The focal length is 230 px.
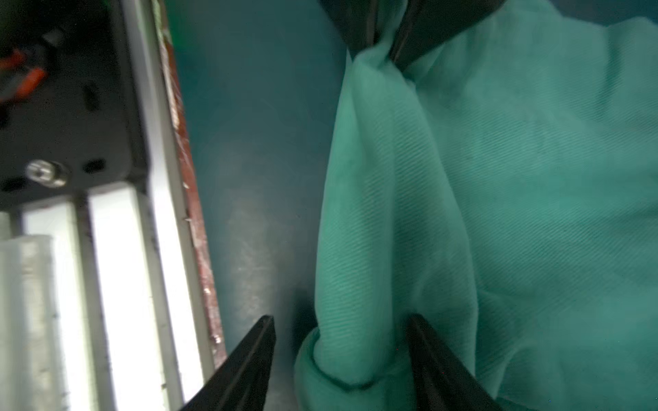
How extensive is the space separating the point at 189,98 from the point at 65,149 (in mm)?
61

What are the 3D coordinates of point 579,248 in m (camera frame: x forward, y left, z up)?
(0.111, -0.120, -0.021)

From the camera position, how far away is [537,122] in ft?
0.387

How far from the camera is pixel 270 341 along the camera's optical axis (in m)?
0.077

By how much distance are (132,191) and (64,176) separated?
0.026m

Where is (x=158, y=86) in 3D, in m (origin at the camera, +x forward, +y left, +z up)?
(0.130, 0.098, 0.061)

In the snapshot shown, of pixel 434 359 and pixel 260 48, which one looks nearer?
pixel 434 359

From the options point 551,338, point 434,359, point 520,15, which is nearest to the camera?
point 434,359

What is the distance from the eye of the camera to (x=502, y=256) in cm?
11.2

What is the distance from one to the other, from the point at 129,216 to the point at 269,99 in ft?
0.316

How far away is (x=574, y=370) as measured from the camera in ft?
0.356

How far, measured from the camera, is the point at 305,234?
0.130 metres

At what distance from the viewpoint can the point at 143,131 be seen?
0.124 metres

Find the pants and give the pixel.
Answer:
[355,355]

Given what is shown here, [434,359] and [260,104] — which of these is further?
[260,104]

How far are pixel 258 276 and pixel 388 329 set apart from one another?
0.233 ft

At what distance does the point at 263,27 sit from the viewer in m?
0.144

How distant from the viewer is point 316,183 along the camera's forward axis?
0.134m
